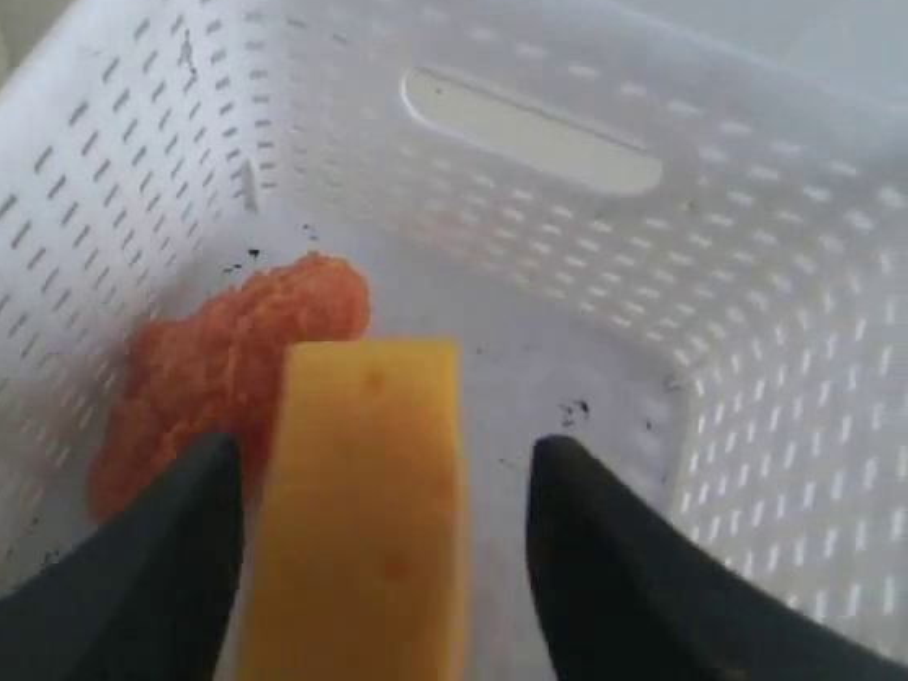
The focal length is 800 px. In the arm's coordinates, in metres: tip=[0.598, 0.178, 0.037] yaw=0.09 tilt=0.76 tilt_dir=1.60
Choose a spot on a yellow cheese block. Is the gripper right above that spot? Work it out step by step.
Yellow cheese block: pixel (361, 547)
Going straight down, the gripper lands at: (392, 495)
Gap right in the image ~ -0.005 m
Gap up in the image ~ -0.008 m
Image right, in the arm's axes = (cos(yaw), sin(yaw)) = (cos(0.09), sin(0.09)) = (0.996, 0.090)
Image up, in the arm's axes = (-sin(yaw), cos(yaw)) = (-0.090, 0.996)
Move = gap right * image right + gap up * image up = -0.005 * (0.996, 0.090) + (-0.008) * (-0.090, 0.996) = (-0.004, -0.008) m
Goal = tip + move = (0.598, 0.178) + (-0.004, -0.008) = (0.594, 0.170) m
Distance to move = sqrt((-0.004)**2 + (-0.008)**2) = 0.009 m
Lined up (within 0.02 m)? 0.009 < 0.02, so yes
